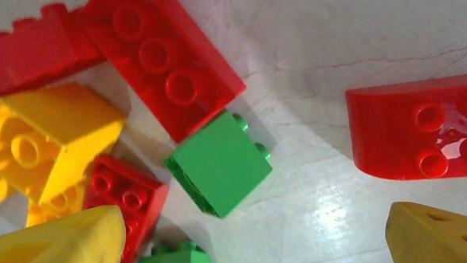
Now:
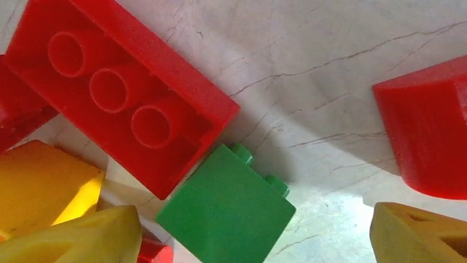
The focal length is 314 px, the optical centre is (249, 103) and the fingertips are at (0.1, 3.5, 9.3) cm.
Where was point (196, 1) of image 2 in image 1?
[229, 1]
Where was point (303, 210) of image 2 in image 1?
[277, 174]
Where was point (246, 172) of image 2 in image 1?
[241, 136]
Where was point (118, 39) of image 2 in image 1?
[171, 20]
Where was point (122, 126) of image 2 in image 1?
[156, 84]
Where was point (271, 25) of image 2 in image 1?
[281, 30]
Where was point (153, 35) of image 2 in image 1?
[191, 20]
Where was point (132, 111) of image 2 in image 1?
[168, 74]
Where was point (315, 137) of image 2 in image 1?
[297, 121]
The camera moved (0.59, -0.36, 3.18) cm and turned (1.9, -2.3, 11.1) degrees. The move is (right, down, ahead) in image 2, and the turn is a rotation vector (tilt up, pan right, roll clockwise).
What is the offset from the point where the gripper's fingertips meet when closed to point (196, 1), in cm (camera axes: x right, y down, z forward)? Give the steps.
Match in image 1: (229, 1)
Lens distortion: small
With the camera's turn undone = (229, 1) rotated by (-1.9, 2.3, -11.1) degrees = (224, 17)
Disparity in x = 224 - 196 = 28 px
Pixels from centre = 224 - 249 = -25 px
Depth = (focal length * move right - pixels from centre * move ahead) / disparity = (314 * 0.59 - (-25) * 3.18) / 28 = (185.26 - (-79.5)) / 28 = 264.76 / 28 = 9.5 cm
Right of the camera = (x - centre x) * depth / focal length = (196 - 249) * 9.5 / 314 = -1.6 cm
Down from the camera = (y - centre y) * depth / focal length = (1 - 103) * 9.5 / 314 = -3.1 cm
Offset = (right, down, depth) - fingertips = (-1.6, -3.1, 9.5) - (0.1, 3.5, 9.3) = (-1.7, -6.6, 0.2) cm
Between the fingers? no
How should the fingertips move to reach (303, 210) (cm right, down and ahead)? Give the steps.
Match in image 1: (277, 174)
Lens distortion: small
With the camera's turn undone = (277, 174) rotated by (-1.9, 2.3, -11.1) degrees = (304, 177)
Disparity in y = 177 - 210 = -33 px
Pixels from centre = 177 - 103 = 74 px
Depth = (focal length * move down - pixels from centre * move ahead) / disparity = (314 * (-0.36) - 74 * 3.18) / (-33) = (-113.04 - 235.32) / (-33) = -348.36 / (-33) = 10.6 cm
Right of the camera = (x - centre x) * depth / focal length = (303 - 249) * 10.6 / 314 = 1.8 cm
Down from the camera = (y - centre y) * depth / focal length = (210 - 103) * 10.6 / 314 = 3.6 cm
Offset = (right, down, depth) - fingertips = (1.8, 3.6, 10.6) - (0.1, 3.5, 9.3) = (1.7, 0.1, 1.3) cm
Between the fingers? maybe
